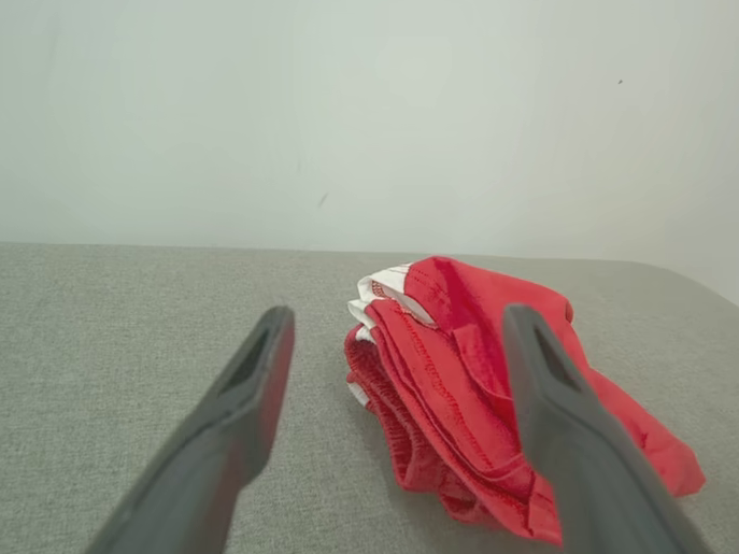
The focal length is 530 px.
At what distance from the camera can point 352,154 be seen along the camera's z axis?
62.8 cm

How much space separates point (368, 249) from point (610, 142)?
1.245ft

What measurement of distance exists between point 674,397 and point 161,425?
345 millimetres

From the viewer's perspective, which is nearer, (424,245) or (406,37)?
(406,37)

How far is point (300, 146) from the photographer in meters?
0.604

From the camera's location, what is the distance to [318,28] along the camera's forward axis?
559 millimetres

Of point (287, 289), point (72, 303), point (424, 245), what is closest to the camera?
point (72, 303)

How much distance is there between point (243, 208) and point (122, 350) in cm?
33.7

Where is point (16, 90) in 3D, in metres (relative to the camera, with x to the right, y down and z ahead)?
(-0.327, -0.173, 0.500)

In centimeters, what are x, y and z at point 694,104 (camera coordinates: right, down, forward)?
(47.9, -25.4, 75.0)

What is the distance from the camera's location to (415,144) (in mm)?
647

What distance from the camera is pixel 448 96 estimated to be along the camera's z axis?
63.3 cm

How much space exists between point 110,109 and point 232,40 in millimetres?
139

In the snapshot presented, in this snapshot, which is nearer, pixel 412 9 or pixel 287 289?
pixel 287 289

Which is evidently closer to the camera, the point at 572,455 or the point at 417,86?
the point at 572,455

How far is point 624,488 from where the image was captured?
6.5 cm

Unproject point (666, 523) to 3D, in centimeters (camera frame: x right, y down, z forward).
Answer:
(3.7, 3.0, 6.0)

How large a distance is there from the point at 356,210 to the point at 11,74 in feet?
1.212

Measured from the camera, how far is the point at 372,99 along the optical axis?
60.7 centimetres

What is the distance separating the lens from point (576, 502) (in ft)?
0.229

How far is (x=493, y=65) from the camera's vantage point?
0.634m

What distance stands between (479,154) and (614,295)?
0.260m

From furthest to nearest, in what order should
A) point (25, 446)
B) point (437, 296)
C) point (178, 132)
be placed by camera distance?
1. point (178, 132)
2. point (437, 296)
3. point (25, 446)
